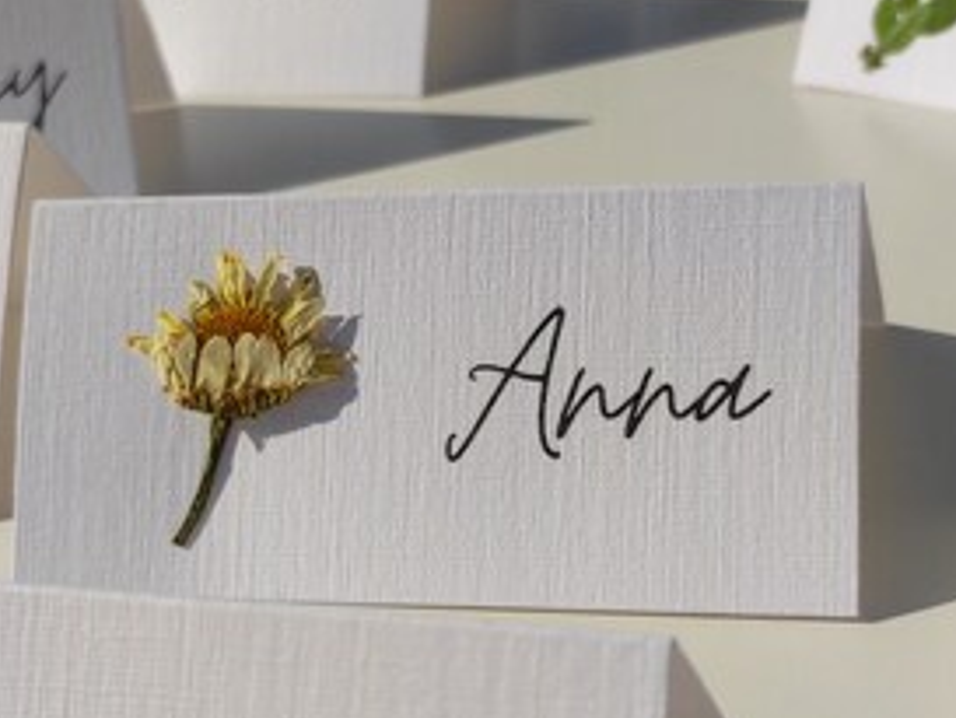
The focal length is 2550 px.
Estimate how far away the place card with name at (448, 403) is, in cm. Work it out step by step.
Edges: (18, 381), (867, 403)
Physical span ≈ 9.1 cm
Apparent span = √((867 − 18)² + (403 − 381)²) = 849 px
Depth = focal length × physical span / apparent span = 2550 × 9.1 / 849 = 27.3 cm
